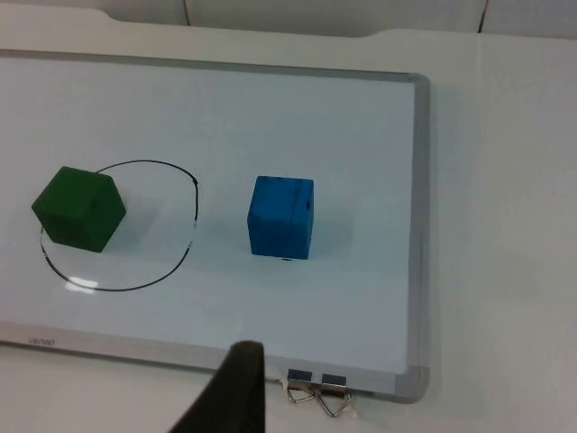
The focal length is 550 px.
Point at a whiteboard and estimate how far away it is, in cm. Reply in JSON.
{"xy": [231, 125], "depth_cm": 59.3}
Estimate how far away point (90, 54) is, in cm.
69.3
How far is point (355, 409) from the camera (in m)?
0.390
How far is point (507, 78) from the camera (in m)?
0.634
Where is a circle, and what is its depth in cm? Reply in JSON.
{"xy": [149, 245], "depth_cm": 48.9}
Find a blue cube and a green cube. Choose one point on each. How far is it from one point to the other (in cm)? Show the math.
Blue cube: pixel (281, 212), depth ≈ 43.9 cm
Green cube: pixel (78, 209), depth ≈ 45.1 cm
Difference in the image plane ≈ 16.5 cm
Depth difference = 45.1 − 43.9 = 1.2 cm
Total distance = √(difference in the image plane² + depth difference²) = √(16.5² + 1.2²) = 16.5 cm
